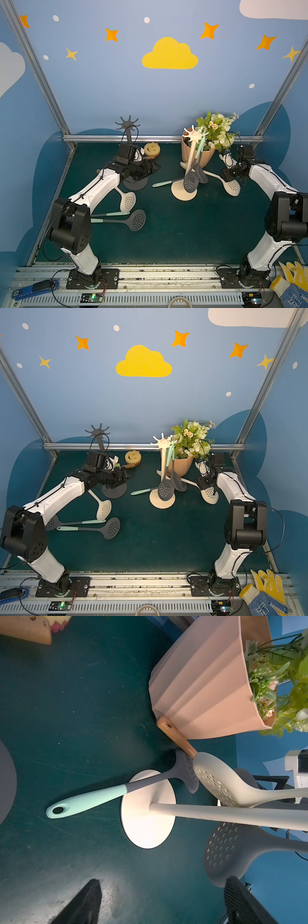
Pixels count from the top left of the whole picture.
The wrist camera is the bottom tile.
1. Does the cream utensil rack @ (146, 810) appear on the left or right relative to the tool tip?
left
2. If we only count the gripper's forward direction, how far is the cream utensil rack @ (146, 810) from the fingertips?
7.9 inches
